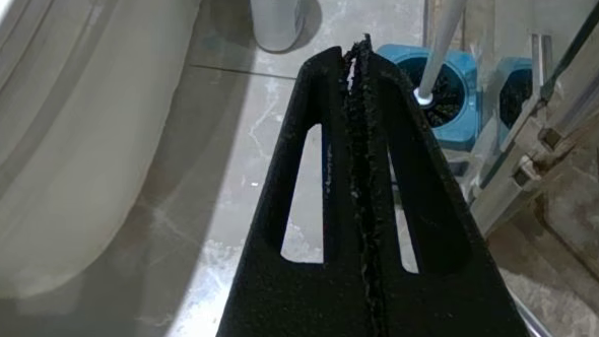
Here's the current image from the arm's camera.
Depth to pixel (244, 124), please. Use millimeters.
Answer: 783 mm
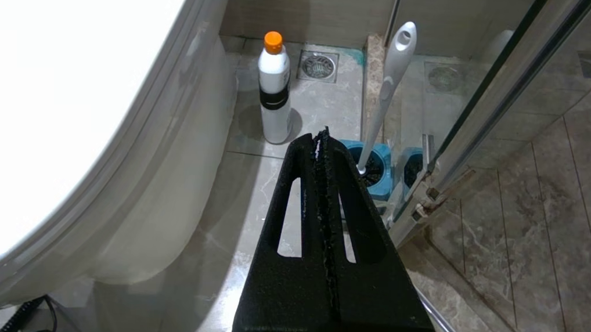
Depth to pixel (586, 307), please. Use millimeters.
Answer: 667 mm
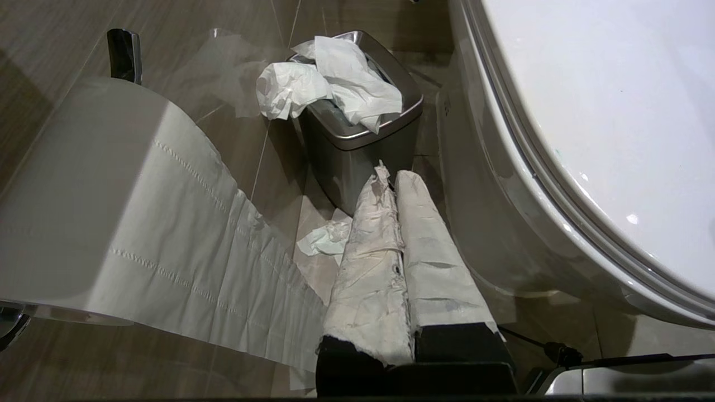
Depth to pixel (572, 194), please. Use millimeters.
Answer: 327 mm
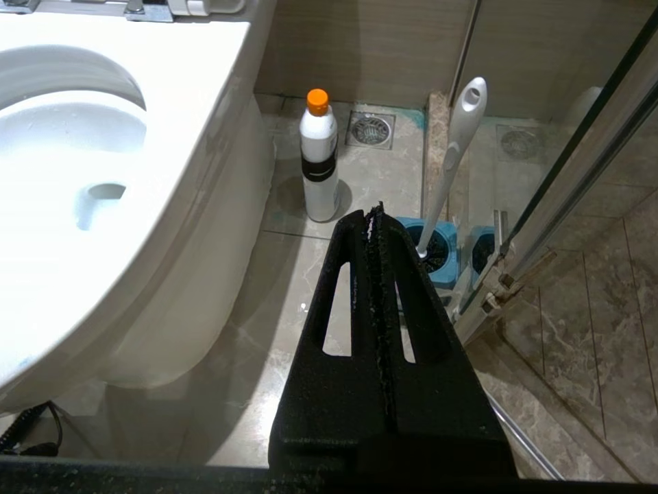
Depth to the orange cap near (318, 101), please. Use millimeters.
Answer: 623 mm
